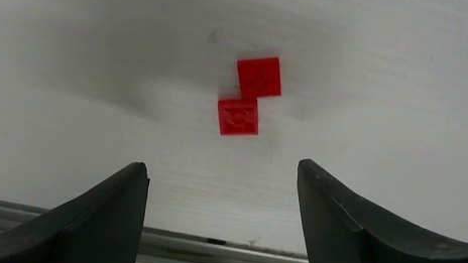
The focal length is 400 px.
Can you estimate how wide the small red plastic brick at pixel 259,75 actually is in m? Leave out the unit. 0.015
